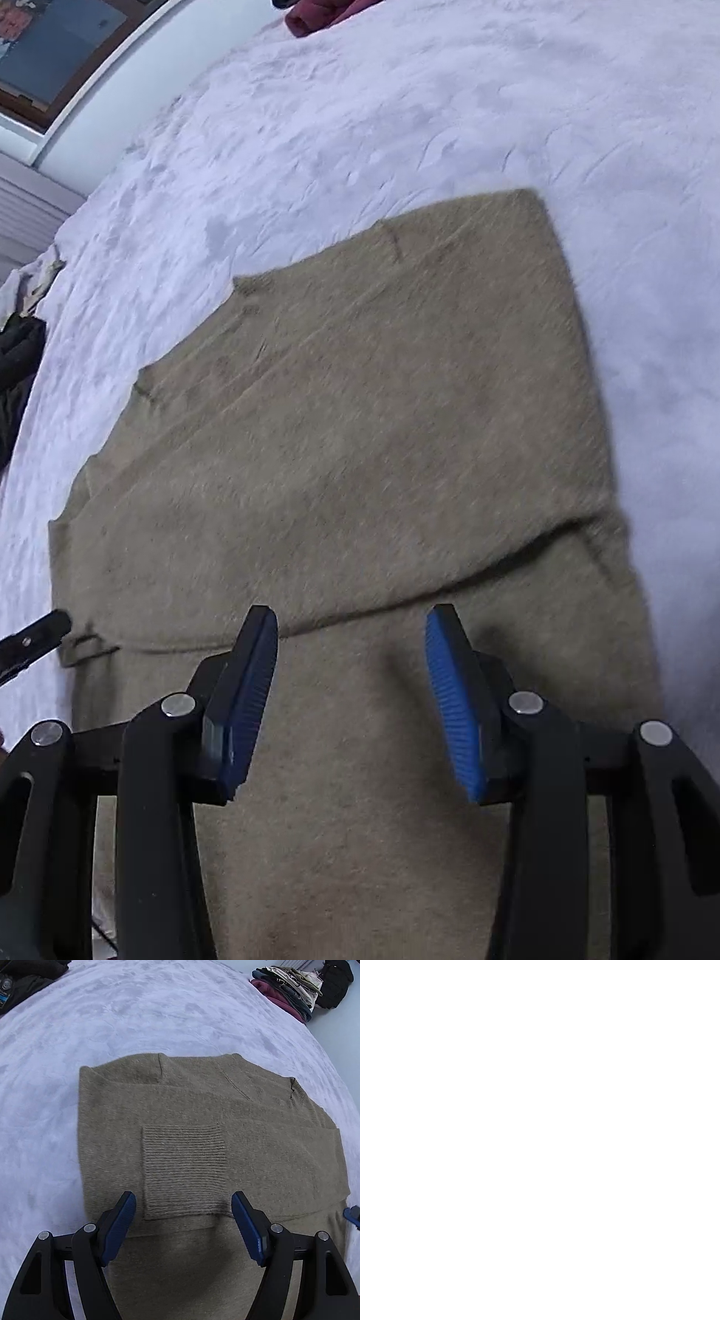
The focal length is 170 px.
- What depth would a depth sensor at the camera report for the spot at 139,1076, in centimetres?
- 17.1 cm.
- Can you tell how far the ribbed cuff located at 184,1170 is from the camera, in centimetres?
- 14.7 cm.
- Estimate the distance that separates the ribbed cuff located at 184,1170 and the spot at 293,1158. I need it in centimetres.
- 15.6 cm.
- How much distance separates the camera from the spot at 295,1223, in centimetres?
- 15.8 cm.
